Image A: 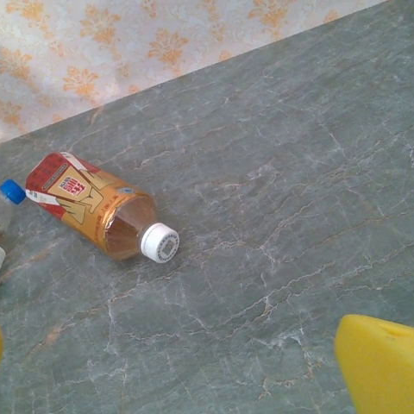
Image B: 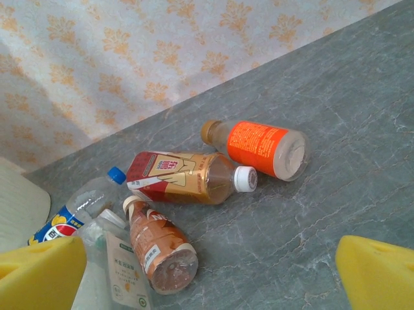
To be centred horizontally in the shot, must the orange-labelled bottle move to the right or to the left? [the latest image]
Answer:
left
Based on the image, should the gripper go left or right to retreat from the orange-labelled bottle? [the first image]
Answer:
right
